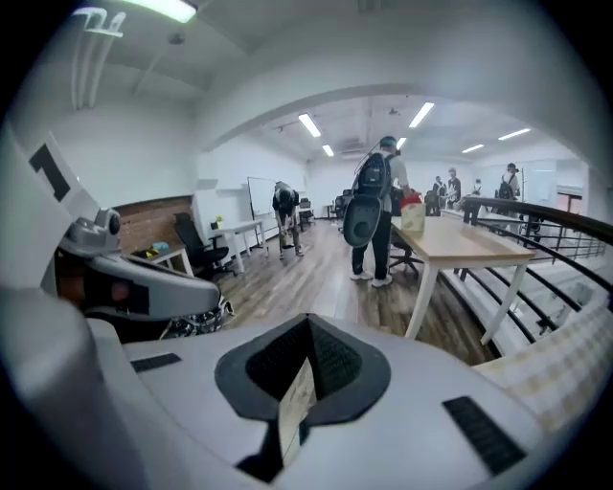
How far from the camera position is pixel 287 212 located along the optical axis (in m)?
2.427

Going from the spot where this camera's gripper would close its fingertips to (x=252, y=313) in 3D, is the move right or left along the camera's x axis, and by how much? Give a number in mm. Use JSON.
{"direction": "left", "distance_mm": 572}

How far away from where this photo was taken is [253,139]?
3.120m

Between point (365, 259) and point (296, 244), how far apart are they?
1.290 metres

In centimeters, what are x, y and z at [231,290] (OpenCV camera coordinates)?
(-104.6, 65.0, 176.6)

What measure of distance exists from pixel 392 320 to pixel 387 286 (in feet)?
1.698

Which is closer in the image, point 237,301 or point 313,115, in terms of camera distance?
point 237,301

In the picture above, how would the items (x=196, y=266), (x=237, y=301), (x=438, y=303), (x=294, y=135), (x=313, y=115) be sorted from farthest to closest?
(x=294, y=135), (x=313, y=115), (x=196, y=266), (x=237, y=301), (x=438, y=303)

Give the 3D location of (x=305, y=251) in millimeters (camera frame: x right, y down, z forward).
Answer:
(-78, 183, 2972)

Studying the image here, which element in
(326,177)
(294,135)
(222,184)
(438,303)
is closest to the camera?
(438,303)

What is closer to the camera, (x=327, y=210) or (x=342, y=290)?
(x=342, y=290)

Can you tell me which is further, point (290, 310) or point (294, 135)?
point (294, 135)

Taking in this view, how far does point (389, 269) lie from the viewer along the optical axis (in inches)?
71.12

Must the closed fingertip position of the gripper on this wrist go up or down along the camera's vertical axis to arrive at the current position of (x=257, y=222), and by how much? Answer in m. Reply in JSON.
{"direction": "up", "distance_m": 0.417}

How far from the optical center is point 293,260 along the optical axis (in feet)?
8.371

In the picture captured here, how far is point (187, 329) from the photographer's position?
3.021ft

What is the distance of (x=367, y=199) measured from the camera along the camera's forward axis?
1.206 m

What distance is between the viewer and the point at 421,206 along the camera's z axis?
813mm

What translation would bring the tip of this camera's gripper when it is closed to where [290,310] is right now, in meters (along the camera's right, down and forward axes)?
(-0.174, 0.629, 1.254)

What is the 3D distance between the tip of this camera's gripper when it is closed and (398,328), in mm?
1292

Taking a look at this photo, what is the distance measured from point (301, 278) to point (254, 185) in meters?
2.404

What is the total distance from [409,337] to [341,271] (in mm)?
1345

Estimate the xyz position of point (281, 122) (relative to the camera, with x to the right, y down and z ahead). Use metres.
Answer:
(-0.721, -3.110, 3.103)

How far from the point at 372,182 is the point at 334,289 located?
3.982 feet

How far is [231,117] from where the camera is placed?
4.718 feet

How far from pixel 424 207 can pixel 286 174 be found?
4.755 m

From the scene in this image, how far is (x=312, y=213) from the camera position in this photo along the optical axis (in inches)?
226.98
